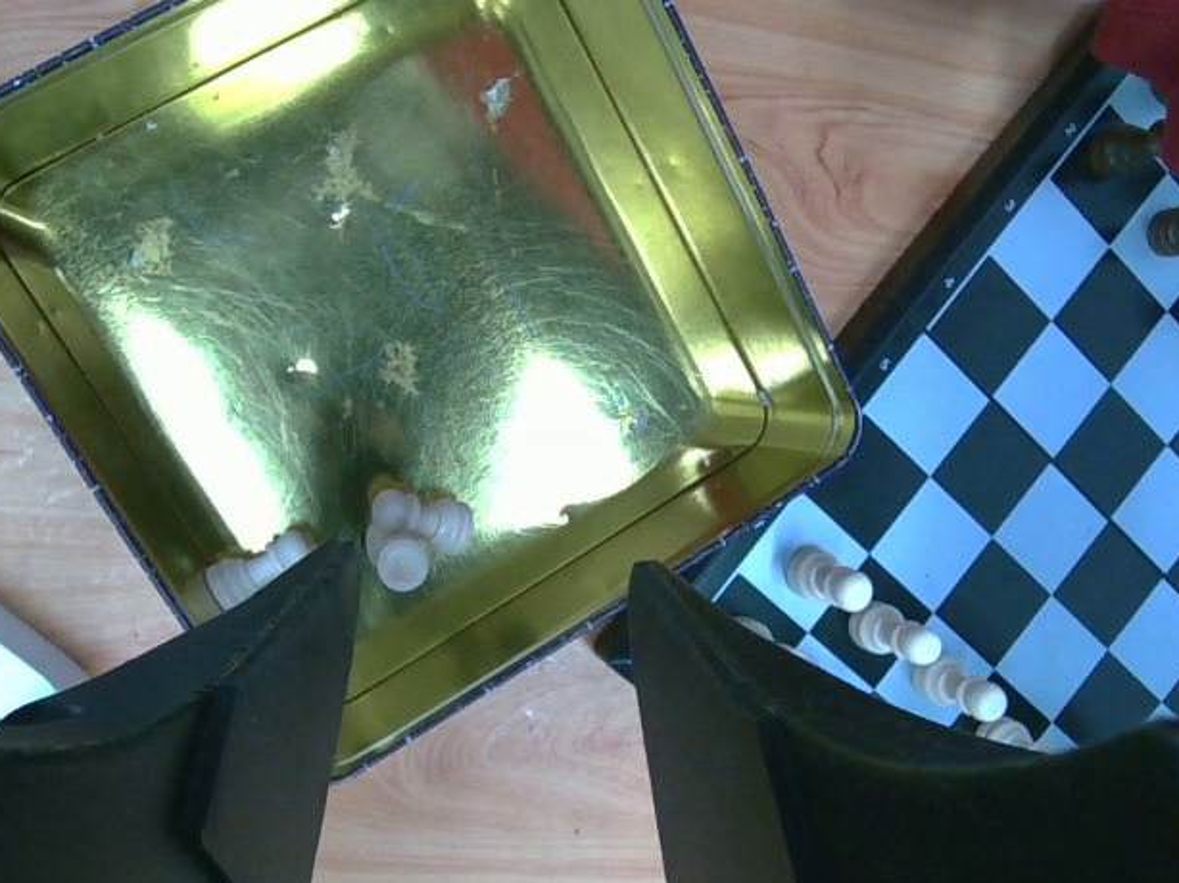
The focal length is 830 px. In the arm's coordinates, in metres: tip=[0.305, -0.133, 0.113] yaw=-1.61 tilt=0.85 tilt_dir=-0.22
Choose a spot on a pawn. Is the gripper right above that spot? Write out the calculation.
Pawn: at (822, 580)
Spot straight below the gripper: (437, 523)
Offset right in the image ≈ 0.111 m
Offset up in the image ≈ -0.016 m
Image right, in the arm's axes = (cos(yaw), sin(yaw)) = (cos(-1.61), sin(-1.61)) = (-0.039, -0.999)
Image up, in the arm's axes = (-sin(yaw), cos(yaw)) = (0.999, -0.039)
Move = offset right · image right + offset up · image up = 0.111 · (-0.039, -0.999) + (-0.016) · (0.999, -0.039) = (-0.020, -0.110) m
New position = tip + move = (0.305, -0.133) + (-0.020, -0.110) = (0.285, -0.243) m
Distance to move = √((-0.020)² + (-0.110)²) = 0.112 m
Lined up (within 0.02 m)? 0.112 ≥ 0.02, so no
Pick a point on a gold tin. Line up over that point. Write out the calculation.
Gold tin: at (358, 240)
Spot straight below the gripper: (437, 523)
Offset right in the image ≈ -0.022 m
Offset up in the image ≈ 0.079 m
Image right, in the arm's axes = (cos(yaw), sin(yaw)) = (cos(-1.61), sin(-1.61)) = (-0.039, -0.999)
Image up, in the arm's axes = (-sin(yaw), cos(yaw)) = (0.999, -0.039)
Move = offset right · image right + offset up · image up = -0.022 · (-0.039, -0.999) + 0.079 · (0.999, -0.039) = (0.080, 0.019) m
New position = tip + move = (0.305, -0.133) + (0.080, 0.019) = (0.385, -0.114) m
Distance to move = √(0.080² + 0.019²) = 0.082 m
Already lined up (within 0.02 m)? 0.082 ≥ 0.02, so no
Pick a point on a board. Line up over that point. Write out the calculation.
Board: at (1053, 503)
Spot straight below the gripper: (437, 523)
Offset right in the image ≈ 0.204 m
Offset up in the image ≈ 0.005 m
Image right, in the arm's axes = (cos(yaw), sin(yaw)) = (cos(-1.61), sin(-1.61)) = (-0.039, -0.999)
Image up, in the arm's axes = (-sin(yaw), cos(yaw)) = (0.999, -0.039)
Move = offset right · image right + offset up · image up = 0.204 · (-0.039, -0.999) + 0.005 · (0.999, -0.039) = (-0.003, -0.204) m
New position = tip + move = (0.305, -0.133) + (-0.003, -0.204) = (0.302, -0.337) m
Distance to move = √((-0.003)² + (-0.204)²) = 0.204 m
Already lined up (within 0.02 m)? 0.204 ≥ 0.02, so no
